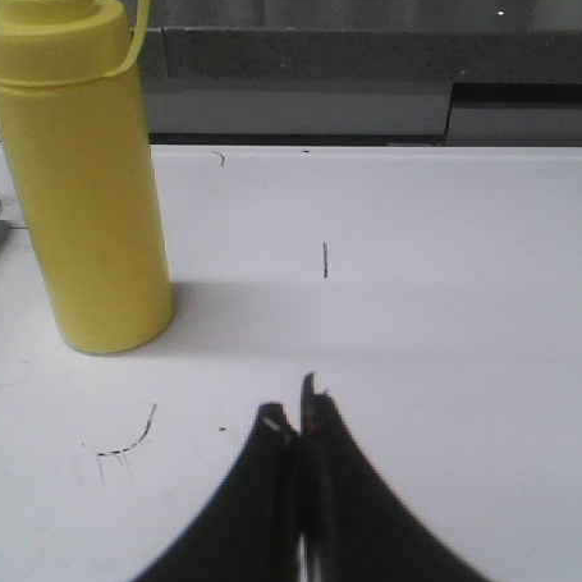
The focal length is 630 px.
1. How far are you from the tall yellow plastic squeeze bottle at (55,47)? Measure from the fingertips.
About 188 millimeters
